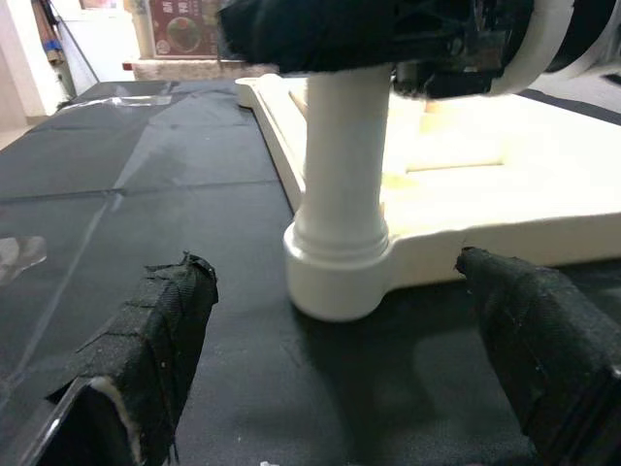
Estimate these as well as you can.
How far apart are the spot at pixel 105,119 and the black-covered worktop at 145,193 in real space, point to point, in cm? Round it. The distance is about 27cm.
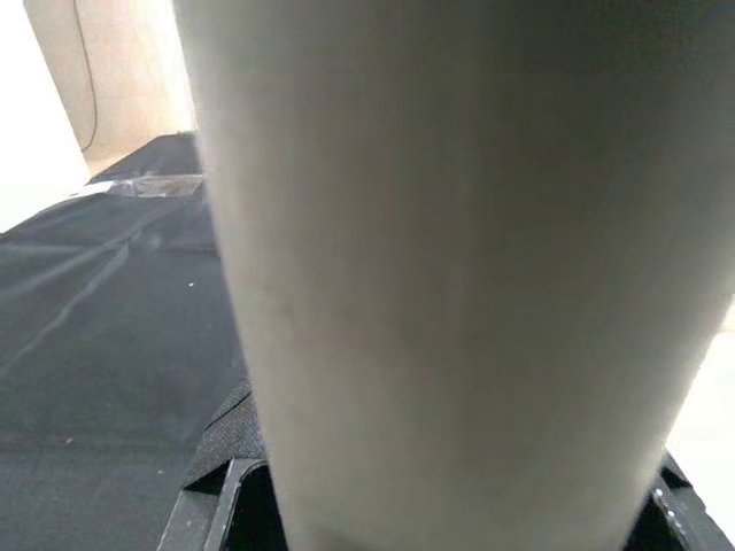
How far apart are the spot at pixel 405,435 and the spot at pixel 652,534 in real space, point to point, in cm? Round it. The distance is about 4cm.
